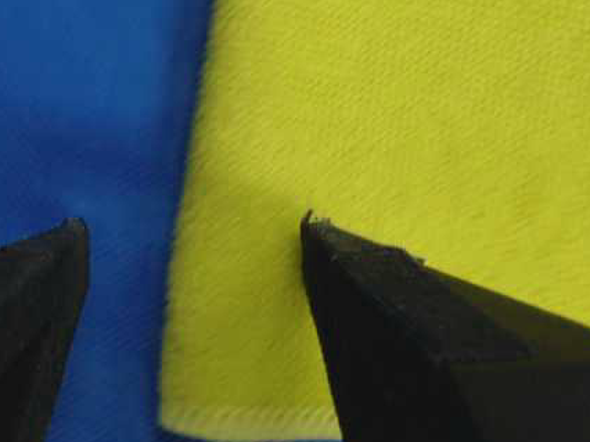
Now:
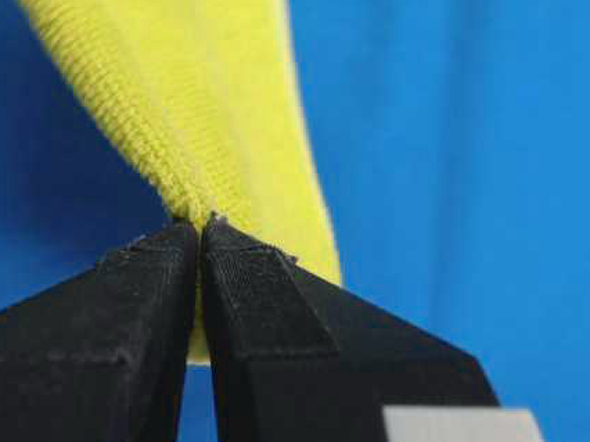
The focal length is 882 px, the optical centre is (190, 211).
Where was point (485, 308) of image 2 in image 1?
out of view
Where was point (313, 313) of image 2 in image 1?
on the gripper
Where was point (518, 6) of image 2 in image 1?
out of view
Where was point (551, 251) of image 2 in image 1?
out of view
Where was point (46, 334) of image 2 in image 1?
on the gripper
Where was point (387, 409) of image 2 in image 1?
on the gripper
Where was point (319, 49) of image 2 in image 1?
out of view
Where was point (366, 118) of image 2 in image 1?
out of view
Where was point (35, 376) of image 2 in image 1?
on the gripper
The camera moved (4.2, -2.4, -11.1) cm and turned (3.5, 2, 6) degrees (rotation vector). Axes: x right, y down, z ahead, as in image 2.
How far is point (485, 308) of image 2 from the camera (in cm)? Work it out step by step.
Match in image 1: out of view, so can't triangulate
Estimated depth: about 28.1 cm
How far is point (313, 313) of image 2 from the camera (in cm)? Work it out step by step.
Match in image 1: it moves with the camera, so can't triangulate
Estimated depth: about 9.6 cm
